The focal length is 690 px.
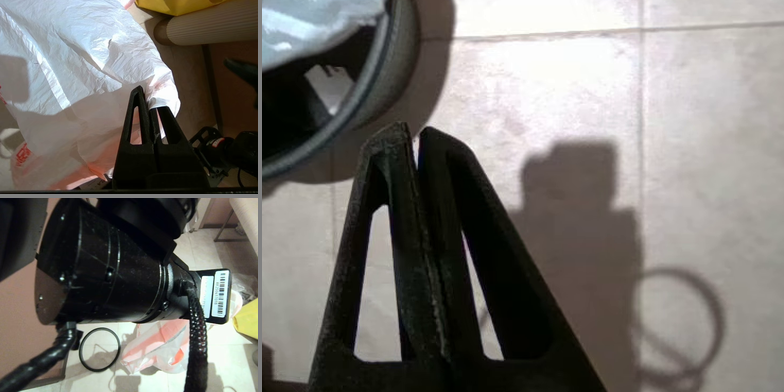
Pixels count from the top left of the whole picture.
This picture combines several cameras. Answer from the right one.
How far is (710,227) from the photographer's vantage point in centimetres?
70.1

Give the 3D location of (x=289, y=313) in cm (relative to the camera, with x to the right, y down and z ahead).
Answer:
(-26.0, 13.2, 72.0)

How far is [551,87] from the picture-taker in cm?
68.2

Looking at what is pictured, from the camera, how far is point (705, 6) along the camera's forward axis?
2.194ft

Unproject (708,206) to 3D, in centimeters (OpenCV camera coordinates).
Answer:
(16.7, 0.9, 69.9)

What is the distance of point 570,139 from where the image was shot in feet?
2.262

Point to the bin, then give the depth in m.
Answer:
[275, 120], 0.644 m

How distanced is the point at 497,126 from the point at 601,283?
186 millimetres

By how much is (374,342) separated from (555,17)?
0.379 m

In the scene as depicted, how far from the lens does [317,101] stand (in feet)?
2.149

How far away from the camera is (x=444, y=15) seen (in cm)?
67.1

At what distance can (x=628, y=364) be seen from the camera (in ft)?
2.371

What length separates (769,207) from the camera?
698mm

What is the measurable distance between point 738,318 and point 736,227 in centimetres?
8.8

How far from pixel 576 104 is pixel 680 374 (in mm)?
285
